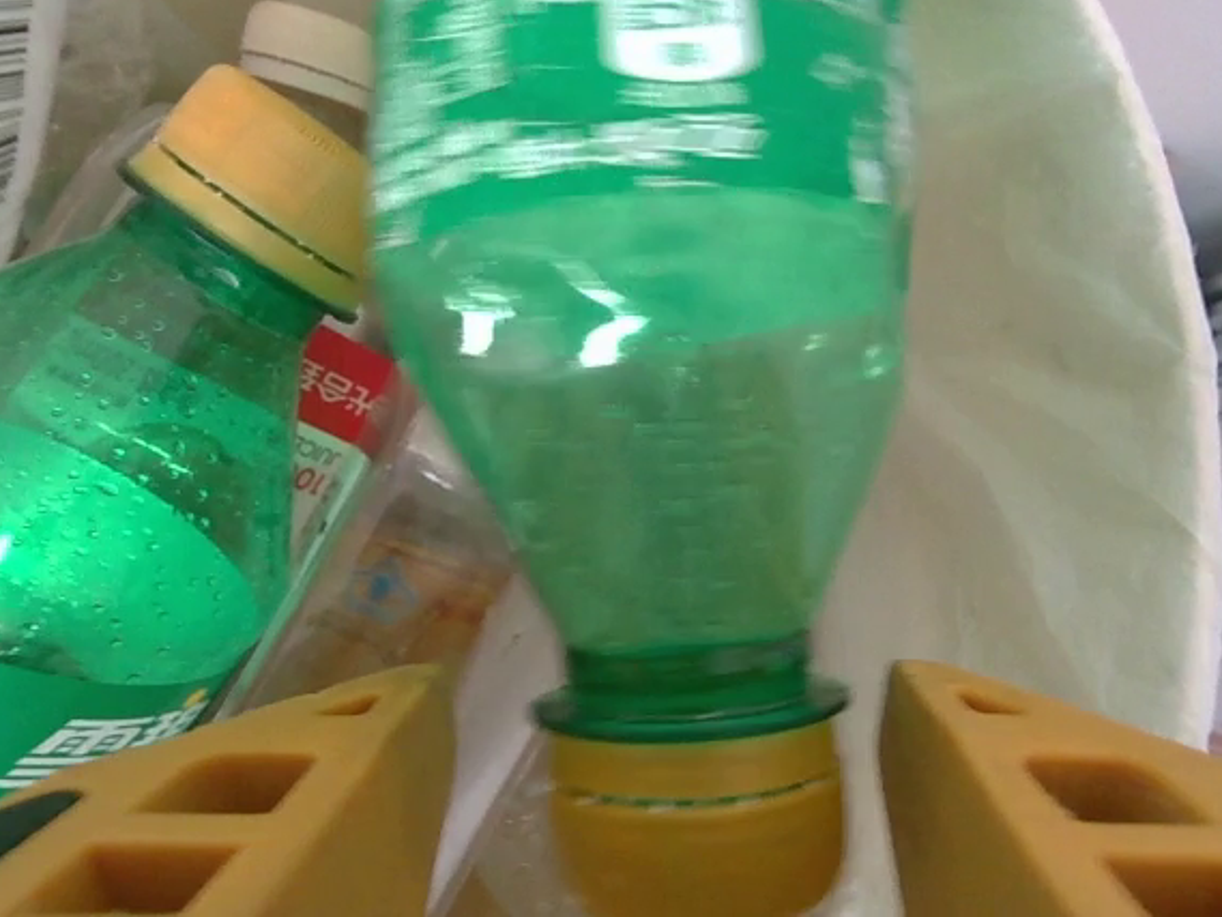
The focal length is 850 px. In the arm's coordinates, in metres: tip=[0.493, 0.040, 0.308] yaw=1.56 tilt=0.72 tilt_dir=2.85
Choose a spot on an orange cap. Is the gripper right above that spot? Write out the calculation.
Orange cap: at (241, 159)
Spot straight below the gripper: (669, 701)
Error right in the image ≈ -0.051 m
Error up in the image ≈ 0.059 m
Image right, in the arm's axes = (cos(yaw), sin(yaw)) = (cos(1.56), sin(1.56)) = (0.011, 1.000)
Image up, in the arm's axes = (-sin(yaw), cos(yaw)) = (-1.000, 0.011)
Move = error right × image right + error up × image up = -0.051 × (0.011, 1.000) + 0.059 × (-1.000, 0.011) = (-0.060, -0.050) m
New position = tip + move = (0.493, 0.040) + (-0.060, -0.050) = (0.433, -0.010) m
Distance to move = √((-0.060)² + (-0.050)²) = 0.078 m
Lined up (within 0.02 m)? 0.078 ≥ 0.02, so no
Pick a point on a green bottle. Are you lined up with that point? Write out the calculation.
Green bottle: at (641, 159)
Spot straight below the gripper: (669, 701)
Error right in the image ≈ -0.010 m
Error up in the image ≈ 0.051 m
Image right, in the arm's axes = (cos(yaw), sin(yaw)) = (cos(1.56), sin(1.56)) = (0.011, 1.000)
Image up, in the arm's axes = (-sin(yaw), cos(yaw)) = (-1.000, 0.011)
Move = error right × image right + error up × image up = -0.010 × (0.011, 1.000) + 0.051 × (-1.000, 0.011) = (-0.051, -0.009) m
New position = tip + move = (0.493, 0.040) + (-0.051, -0.009) = (0.442, 0.031) m
Distance to move = √((-0.051)² + (-0.009)²) = 0.052 m
Lined up (within 0.02 m)? 0.052 ≥ 0.02, so no
